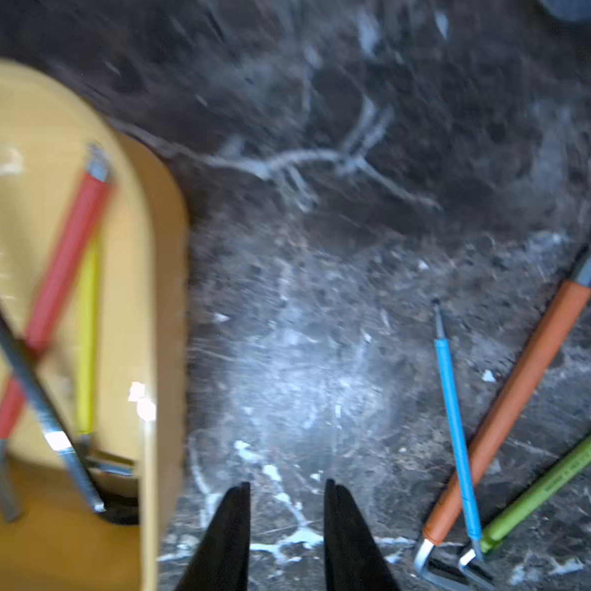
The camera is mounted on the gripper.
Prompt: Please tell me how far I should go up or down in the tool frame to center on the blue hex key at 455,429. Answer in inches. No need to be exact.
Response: It's 2 inches down.

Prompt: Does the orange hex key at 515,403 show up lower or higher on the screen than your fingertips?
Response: The orange hex key at 515,403 is higher in the 2D image.

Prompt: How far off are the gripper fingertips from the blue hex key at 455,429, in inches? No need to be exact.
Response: Around 5 inches, I'd say.

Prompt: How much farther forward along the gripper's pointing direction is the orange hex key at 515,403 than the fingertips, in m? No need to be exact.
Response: Close to 0.08 meters.

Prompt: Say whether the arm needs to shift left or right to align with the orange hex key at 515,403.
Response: Should be right.

